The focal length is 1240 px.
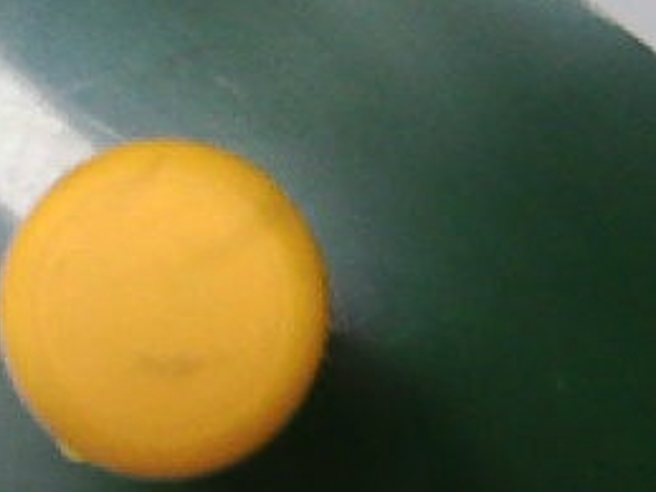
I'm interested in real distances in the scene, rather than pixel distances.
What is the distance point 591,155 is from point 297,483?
72 millimetres

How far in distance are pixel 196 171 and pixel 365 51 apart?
0.092 metres

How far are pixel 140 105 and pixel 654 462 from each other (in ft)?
0.338

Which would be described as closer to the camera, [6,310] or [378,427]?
[6,310]

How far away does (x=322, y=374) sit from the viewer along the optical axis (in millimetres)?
209

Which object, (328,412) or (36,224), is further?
(328,412)

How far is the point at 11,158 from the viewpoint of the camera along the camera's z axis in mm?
211

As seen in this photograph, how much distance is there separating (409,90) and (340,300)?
3.7cm

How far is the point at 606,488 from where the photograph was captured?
0.209 metres

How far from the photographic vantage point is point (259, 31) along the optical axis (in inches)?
8.44

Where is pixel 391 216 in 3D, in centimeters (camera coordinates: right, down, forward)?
(1.0, -0.5, 21.2)

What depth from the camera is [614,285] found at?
0.696 ft

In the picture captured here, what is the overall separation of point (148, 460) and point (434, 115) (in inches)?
4.11

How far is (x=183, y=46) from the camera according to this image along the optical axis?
0.214 m

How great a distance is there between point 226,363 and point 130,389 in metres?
0.010

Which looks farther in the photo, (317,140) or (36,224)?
(317,140)

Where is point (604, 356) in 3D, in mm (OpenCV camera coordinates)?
(44, 18, 211)

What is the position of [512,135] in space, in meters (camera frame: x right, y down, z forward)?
(0.030, -0.018, 0.214)

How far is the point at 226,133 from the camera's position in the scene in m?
0.212

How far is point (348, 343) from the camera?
0.689 feet

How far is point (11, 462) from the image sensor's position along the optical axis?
8.11 inches
